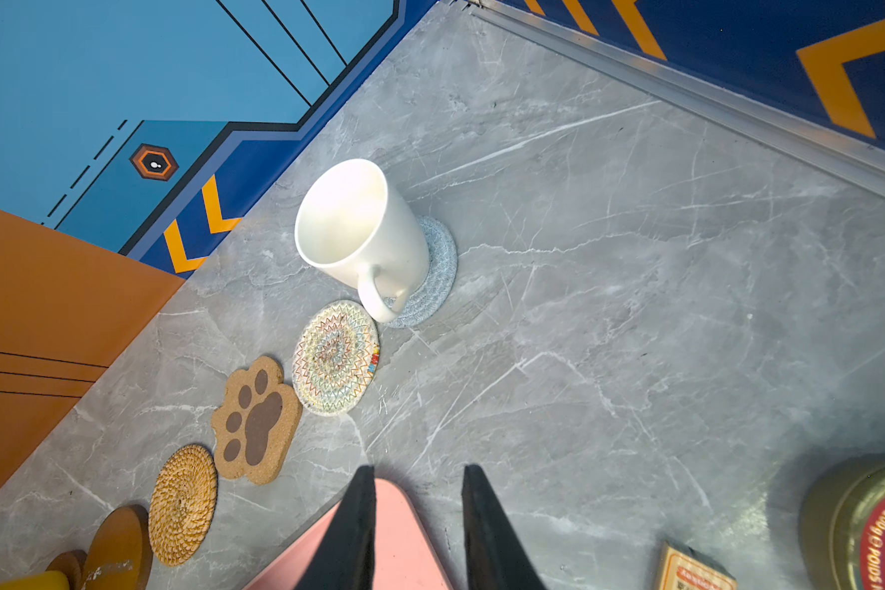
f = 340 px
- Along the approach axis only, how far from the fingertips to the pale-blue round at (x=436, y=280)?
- About 0.22 meters.
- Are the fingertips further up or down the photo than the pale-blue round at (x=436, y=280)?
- Down.
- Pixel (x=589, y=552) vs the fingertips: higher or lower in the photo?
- Lower.
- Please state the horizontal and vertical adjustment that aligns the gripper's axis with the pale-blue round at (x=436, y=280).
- 0.01 meters right, then 0.04 meters down.
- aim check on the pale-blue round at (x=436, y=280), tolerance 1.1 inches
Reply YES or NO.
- NO.
